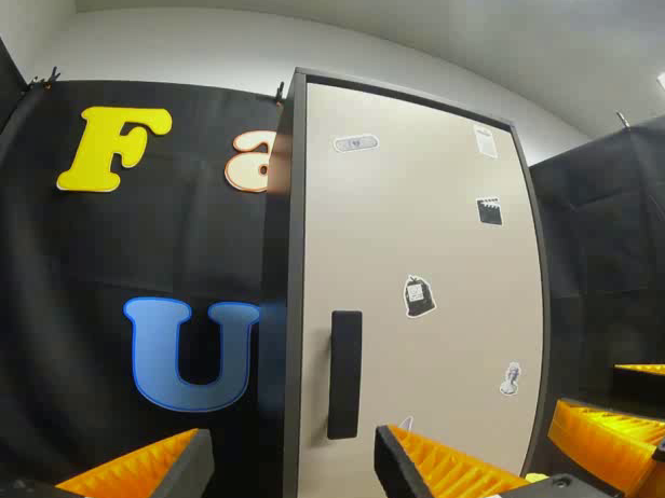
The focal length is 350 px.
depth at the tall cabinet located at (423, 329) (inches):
14.7
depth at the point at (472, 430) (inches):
14.2
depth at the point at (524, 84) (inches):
68.0
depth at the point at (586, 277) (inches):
41.0
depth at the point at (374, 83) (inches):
18.8
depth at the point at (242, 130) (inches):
37.5
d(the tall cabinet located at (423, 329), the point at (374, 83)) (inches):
16.0
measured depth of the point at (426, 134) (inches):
17.9
